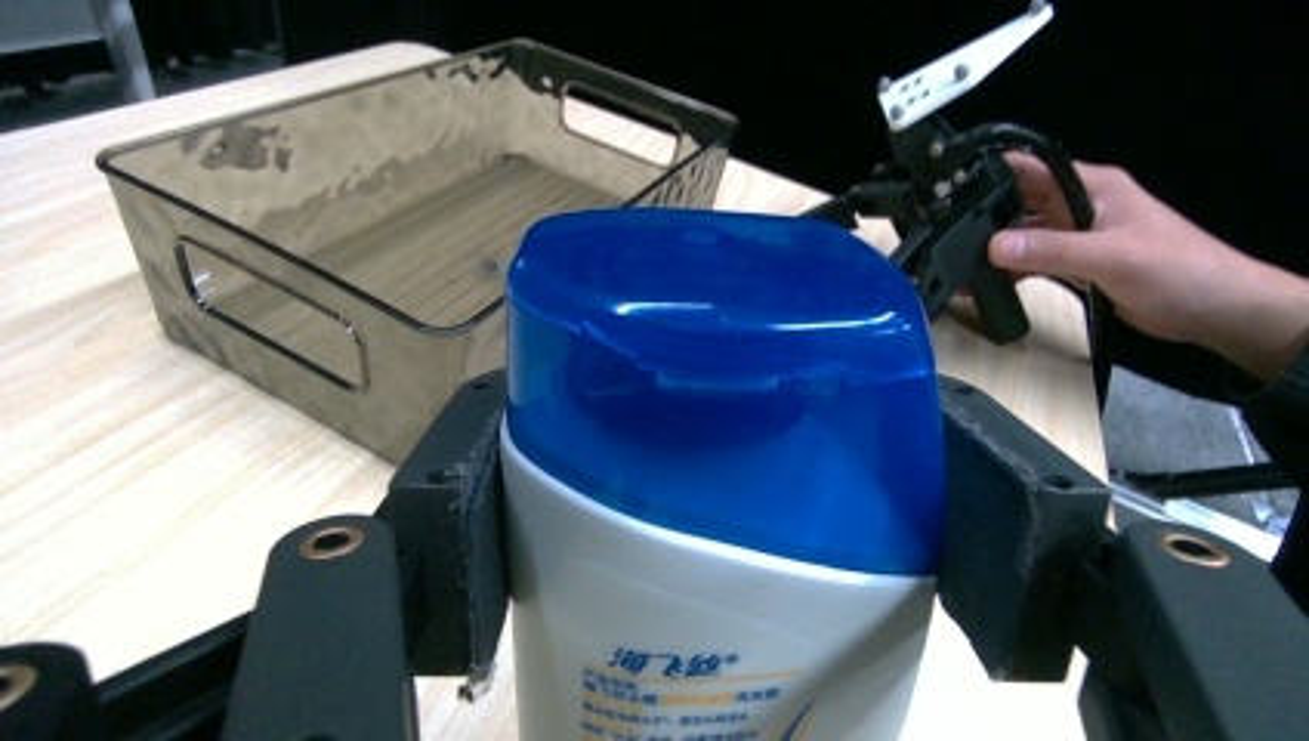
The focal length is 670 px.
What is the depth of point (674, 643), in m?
0.07
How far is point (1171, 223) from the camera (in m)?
0.34
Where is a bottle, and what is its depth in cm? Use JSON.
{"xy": [723, 458], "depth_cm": 6.8}
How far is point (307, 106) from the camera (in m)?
0.30
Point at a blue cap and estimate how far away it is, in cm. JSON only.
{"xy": [723, 402], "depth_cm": 6.7}
